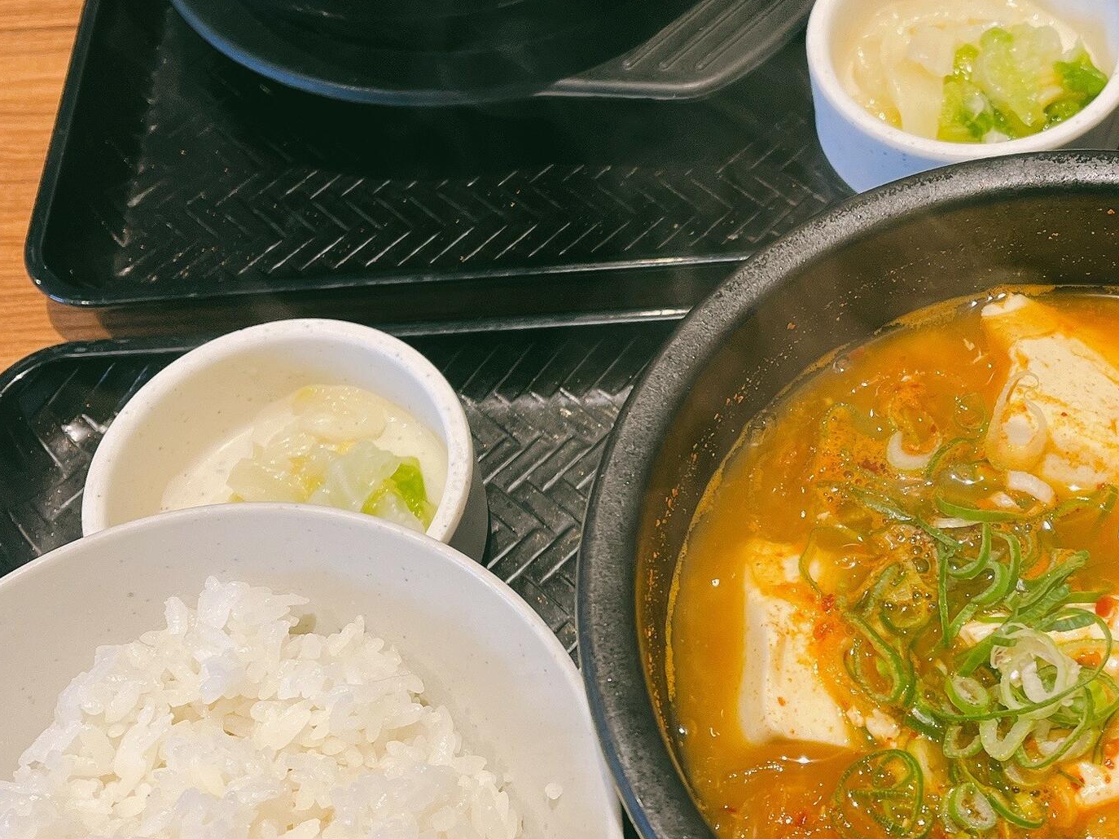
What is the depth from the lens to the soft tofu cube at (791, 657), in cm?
34.1
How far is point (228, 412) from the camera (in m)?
0.414
